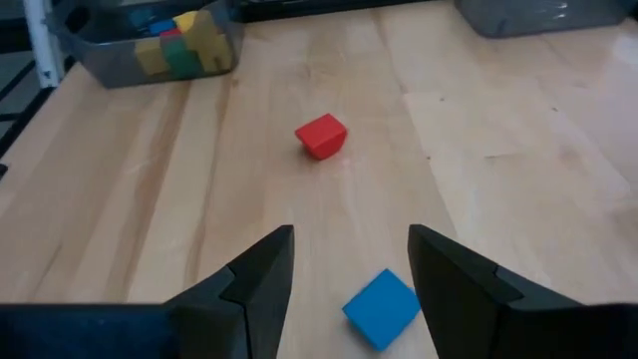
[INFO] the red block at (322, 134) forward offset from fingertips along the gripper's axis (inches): 7.2
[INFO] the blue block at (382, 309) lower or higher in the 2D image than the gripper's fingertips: lower
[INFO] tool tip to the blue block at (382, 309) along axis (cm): 5.1
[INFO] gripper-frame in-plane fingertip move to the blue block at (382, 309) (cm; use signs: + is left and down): (-2.5, 7.7)
